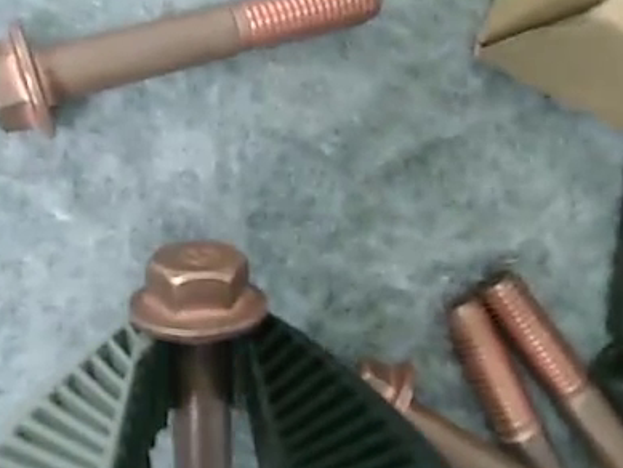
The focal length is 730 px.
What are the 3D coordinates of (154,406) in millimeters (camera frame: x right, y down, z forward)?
(-24, 26, 110)

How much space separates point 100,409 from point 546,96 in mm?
107

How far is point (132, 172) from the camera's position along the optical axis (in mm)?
132

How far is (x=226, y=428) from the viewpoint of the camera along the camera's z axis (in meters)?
0.122

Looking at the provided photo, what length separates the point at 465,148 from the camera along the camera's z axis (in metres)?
0.149

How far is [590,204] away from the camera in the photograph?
0.519 feet

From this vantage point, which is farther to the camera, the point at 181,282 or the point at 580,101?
the point at 580,101

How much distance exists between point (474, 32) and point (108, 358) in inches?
3.74

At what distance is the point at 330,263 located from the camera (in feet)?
0.470

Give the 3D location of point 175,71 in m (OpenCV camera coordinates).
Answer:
(-0.024, -0.029, 0.127)

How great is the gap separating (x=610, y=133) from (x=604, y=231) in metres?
0.020

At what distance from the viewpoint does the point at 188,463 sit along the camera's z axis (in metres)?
0.121

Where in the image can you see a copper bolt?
(197,297)

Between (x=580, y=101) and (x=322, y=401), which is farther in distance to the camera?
(x=580, y=101)

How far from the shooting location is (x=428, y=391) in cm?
15.1

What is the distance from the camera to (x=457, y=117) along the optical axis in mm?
148
